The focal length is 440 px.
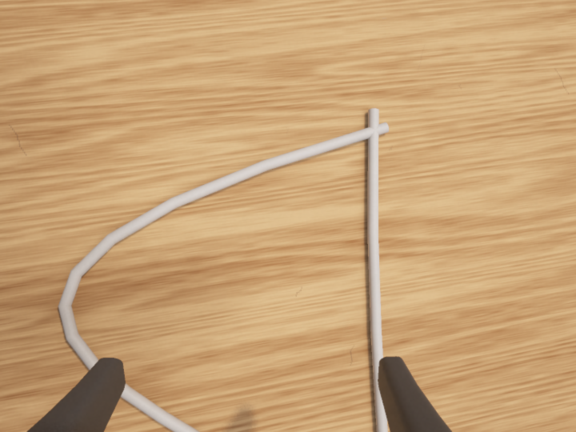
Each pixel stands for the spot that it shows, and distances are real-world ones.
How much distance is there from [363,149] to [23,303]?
0.156 meters

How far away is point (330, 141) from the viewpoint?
19.4 cm

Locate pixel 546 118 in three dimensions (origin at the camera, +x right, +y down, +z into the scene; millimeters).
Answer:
(125, -47, 214)

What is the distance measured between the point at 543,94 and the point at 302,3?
12.4 cm

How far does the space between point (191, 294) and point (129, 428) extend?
0.190ft

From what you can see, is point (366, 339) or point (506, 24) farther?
point (506, 24)

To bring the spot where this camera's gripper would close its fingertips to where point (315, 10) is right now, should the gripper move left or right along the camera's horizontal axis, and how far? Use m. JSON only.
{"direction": "right", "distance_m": 0.022}

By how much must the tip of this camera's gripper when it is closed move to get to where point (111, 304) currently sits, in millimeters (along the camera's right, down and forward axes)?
(-63, -3, 70)

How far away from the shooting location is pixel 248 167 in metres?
0.189

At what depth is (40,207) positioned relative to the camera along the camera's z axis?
180 millimetres

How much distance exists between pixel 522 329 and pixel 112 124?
0.671 ft

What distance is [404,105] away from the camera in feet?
0.672

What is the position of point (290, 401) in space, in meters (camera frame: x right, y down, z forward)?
(0.001, 0.079, 0.188)

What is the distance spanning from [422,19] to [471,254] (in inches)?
4.43

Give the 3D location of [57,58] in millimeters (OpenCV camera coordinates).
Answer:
(-97, -66, 185)

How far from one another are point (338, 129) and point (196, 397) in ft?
0.427

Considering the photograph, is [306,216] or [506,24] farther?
[506,24]

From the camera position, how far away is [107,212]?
183mm

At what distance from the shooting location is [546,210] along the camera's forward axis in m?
0.211

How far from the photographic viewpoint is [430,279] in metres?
0.200

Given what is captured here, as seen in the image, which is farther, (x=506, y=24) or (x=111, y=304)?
(x=506, y=24)

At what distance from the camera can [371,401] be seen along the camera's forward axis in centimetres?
19.2

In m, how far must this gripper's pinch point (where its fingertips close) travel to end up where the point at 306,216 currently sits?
0.094

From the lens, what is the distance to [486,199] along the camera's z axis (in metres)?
0.207
